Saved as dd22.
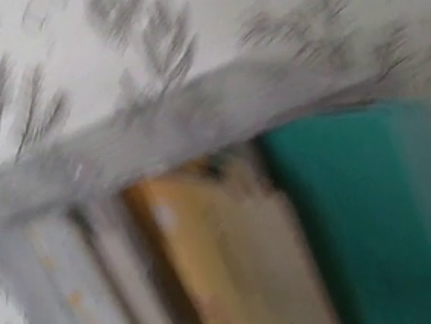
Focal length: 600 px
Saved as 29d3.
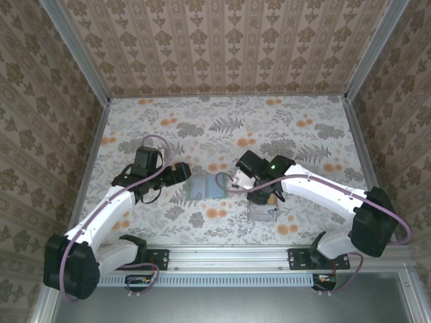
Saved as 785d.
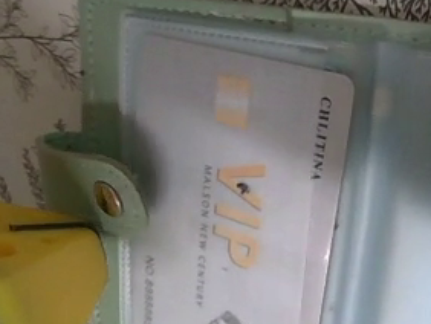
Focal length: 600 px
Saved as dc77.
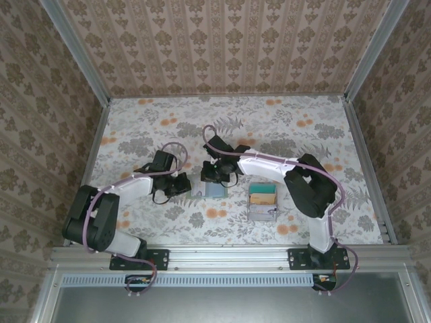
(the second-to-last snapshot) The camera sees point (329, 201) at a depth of 12.7 cm.
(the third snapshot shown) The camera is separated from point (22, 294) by 12.5 cm.
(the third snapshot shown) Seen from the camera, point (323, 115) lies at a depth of 12.2 cm.
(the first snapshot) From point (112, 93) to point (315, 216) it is 7.3 cm.
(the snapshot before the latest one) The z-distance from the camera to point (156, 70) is 14.7 cm.
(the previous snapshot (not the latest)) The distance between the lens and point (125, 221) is 15.1 cm.
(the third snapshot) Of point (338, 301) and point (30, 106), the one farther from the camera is point (30, 106).
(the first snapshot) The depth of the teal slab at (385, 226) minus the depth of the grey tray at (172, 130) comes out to -4.2 cm.
